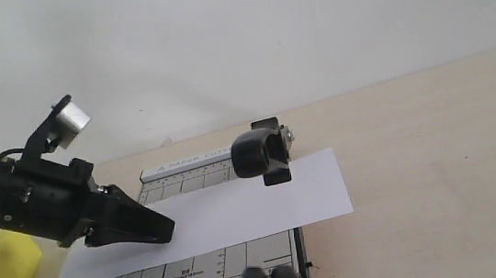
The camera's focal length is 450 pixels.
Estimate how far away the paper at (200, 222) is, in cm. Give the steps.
Physical span ≈ 29.7 cm
Opposite edges: (64, 264), (341, 179)
Apparent span = √((341 − 64)² + (264 − 179)²) = 290 px
Distance = focal length × physical span / apparent span = 450 × 29.7 / 290 = 46.1 cm
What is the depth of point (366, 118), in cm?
58.4
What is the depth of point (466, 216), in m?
0.40
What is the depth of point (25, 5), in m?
0.58
